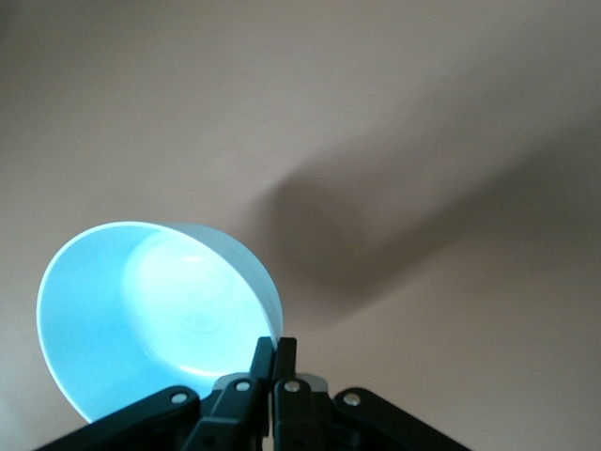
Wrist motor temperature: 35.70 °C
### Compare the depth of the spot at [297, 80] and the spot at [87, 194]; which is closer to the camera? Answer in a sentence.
Weighing the spot at [297, 80] against the spot at [87, 194] for camera distance, the nearer is the spot at [297, 80].

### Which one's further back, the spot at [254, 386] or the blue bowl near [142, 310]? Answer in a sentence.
Of the pair the spot at [254, 386] and the blue bowl near [142, 310], the one farther out is the blue bowl near [142, 310].

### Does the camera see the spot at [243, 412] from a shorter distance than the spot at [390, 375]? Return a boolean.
true

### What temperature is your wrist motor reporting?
My wrist motor is reporting 35.70 °C.

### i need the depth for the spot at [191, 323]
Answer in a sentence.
In this image, the depth of the spot at [191, 323] is roughly 20.5cm.

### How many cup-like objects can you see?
You can see one cup-like object.

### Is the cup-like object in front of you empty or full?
It looks empty.

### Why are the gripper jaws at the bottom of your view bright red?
They aren't red; the gripper jaws are black.

